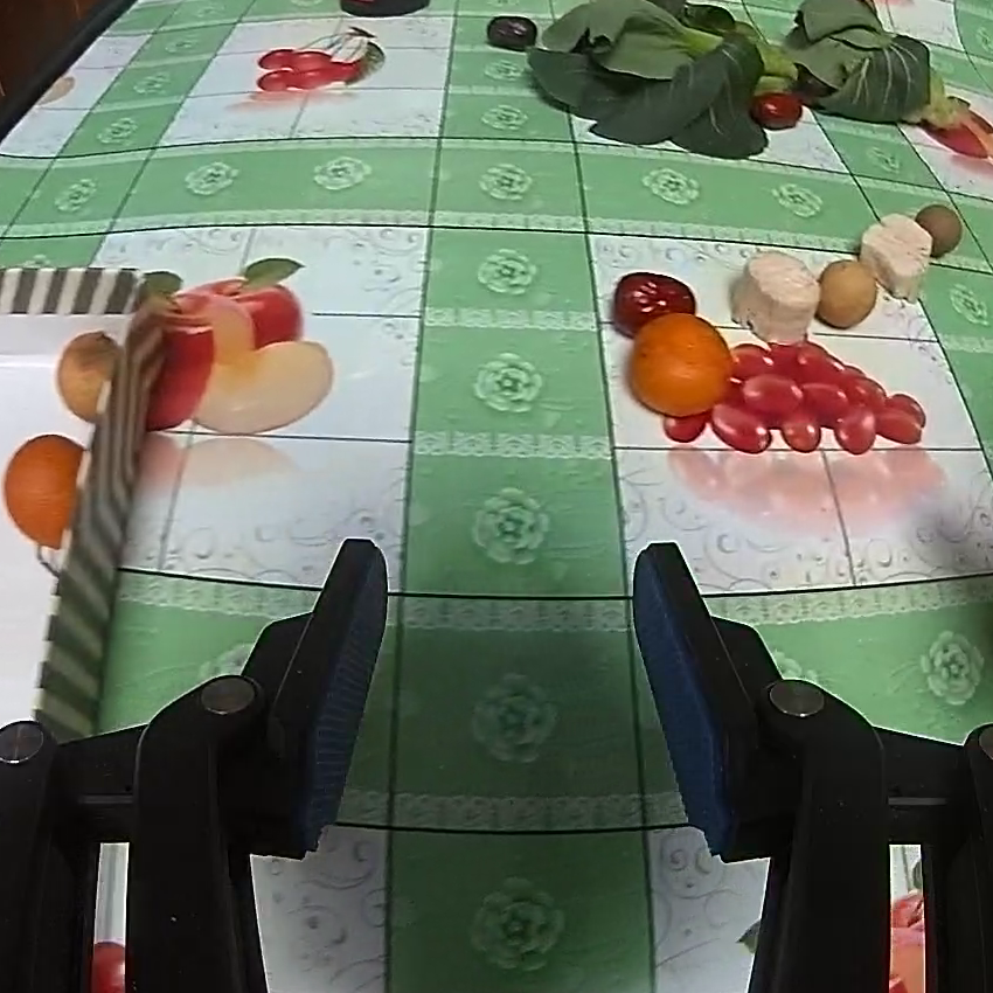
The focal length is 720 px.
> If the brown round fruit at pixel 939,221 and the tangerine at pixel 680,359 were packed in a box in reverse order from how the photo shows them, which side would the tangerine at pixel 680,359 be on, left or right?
right
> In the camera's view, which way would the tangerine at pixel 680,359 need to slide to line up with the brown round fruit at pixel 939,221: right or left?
right
